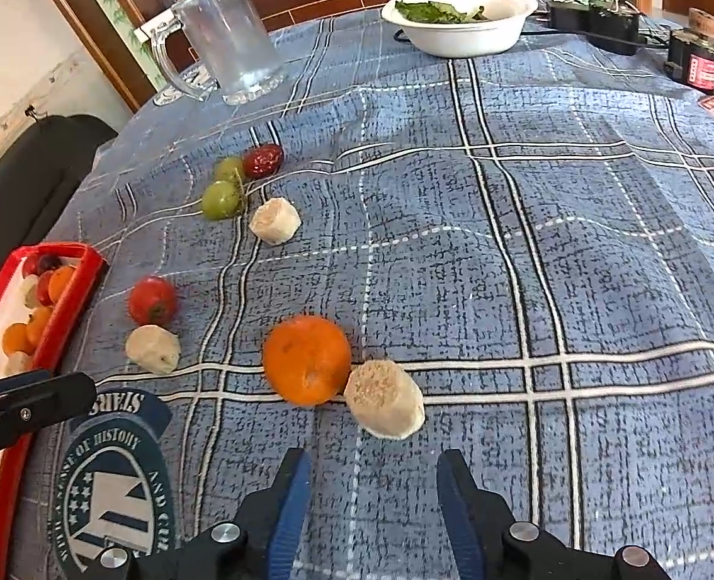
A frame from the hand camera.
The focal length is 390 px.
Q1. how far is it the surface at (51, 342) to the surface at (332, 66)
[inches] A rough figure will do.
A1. approx 15 in

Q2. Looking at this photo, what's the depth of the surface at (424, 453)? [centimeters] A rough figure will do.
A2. It's roughly 14 cm from the lens.

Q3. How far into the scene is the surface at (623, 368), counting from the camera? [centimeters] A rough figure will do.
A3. Roughly 13 cm.

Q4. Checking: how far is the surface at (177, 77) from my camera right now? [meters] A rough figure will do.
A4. The depth is 0.34 m.

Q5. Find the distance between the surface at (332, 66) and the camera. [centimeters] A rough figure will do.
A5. Approximately 38 cm.

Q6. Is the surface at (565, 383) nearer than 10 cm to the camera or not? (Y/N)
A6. N

